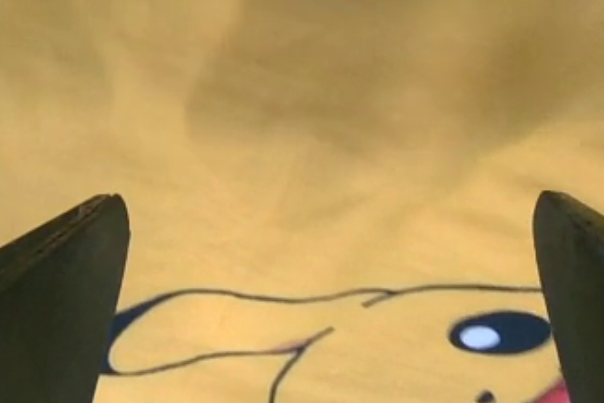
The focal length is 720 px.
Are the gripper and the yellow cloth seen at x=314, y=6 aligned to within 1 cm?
No.
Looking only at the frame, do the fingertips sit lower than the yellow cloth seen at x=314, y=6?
Yes.
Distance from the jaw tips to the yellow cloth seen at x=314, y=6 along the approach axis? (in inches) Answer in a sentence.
Depth-wise, along the approach, the yellow cloth seen at x=314, y=6 lies in front of the fingers by 1.1 in.
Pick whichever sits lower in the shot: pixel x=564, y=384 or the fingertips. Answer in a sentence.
Pixel x=564, y=384 is lower in the shot.
